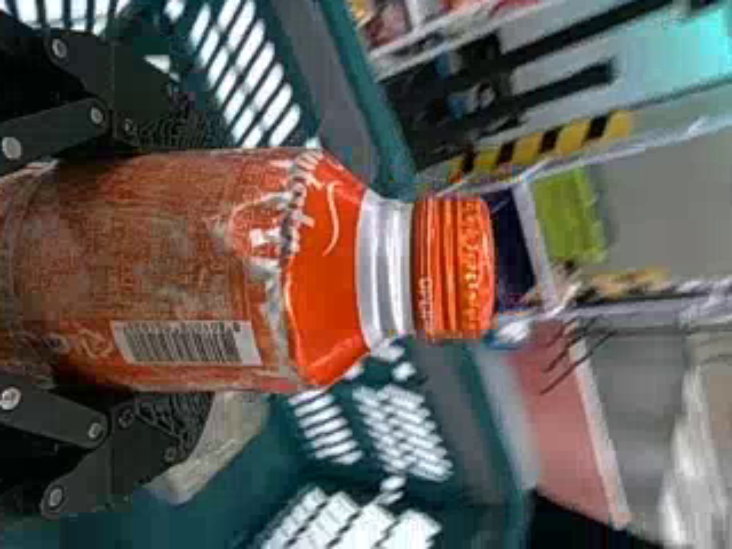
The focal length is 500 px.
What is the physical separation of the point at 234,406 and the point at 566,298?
1.742 meters

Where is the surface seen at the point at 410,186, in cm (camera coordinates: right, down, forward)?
(2.7, -5.2, 29.4)

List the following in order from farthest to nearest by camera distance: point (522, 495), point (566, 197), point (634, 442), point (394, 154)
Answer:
point (634, 442)
point (566, 197)
point (522, 495)
point (394, 154)

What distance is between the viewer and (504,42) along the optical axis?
1.916m

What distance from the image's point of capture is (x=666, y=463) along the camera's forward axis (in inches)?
98.65

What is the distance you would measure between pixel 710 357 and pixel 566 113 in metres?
1.921

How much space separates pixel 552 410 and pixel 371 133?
114.71 inches

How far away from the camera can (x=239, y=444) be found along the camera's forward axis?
396 millimetres

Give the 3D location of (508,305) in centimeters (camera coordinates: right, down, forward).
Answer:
(52.3, 11.2, 177.7)

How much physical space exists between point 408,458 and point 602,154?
149.0 cm

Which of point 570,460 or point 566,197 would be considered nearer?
point 566,197

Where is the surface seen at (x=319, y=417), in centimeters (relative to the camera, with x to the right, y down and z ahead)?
(-4.3, 13.4, 46.8)

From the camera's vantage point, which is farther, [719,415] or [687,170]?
[719,415]

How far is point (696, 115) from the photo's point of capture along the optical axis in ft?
5.341

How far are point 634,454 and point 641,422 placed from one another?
0.599 ft

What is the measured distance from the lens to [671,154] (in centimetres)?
170.2

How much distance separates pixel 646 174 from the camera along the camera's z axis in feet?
5.847

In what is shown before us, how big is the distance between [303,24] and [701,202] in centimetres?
190.3

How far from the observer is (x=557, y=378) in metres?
2.862

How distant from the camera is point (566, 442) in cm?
273.8

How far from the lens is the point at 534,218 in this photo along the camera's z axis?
69.08 inches

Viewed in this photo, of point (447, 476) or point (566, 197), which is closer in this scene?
point (447, 476)

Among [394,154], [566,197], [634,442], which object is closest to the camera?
[394,154]
